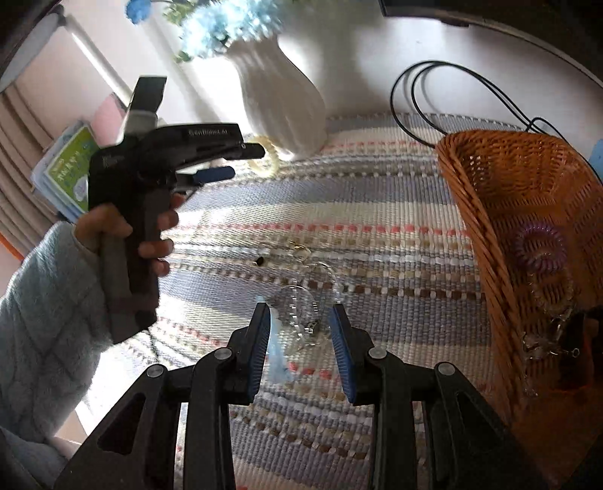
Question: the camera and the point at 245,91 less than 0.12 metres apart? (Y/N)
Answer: N

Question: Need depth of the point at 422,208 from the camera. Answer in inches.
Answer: 7.5 inches

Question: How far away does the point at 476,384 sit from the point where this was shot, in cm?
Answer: 10.8 centimetres

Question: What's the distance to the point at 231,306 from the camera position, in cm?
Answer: 20.8 centimetres

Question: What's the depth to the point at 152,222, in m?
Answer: 0.140 metres

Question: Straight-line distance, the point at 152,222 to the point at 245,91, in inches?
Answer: 6.8 inches

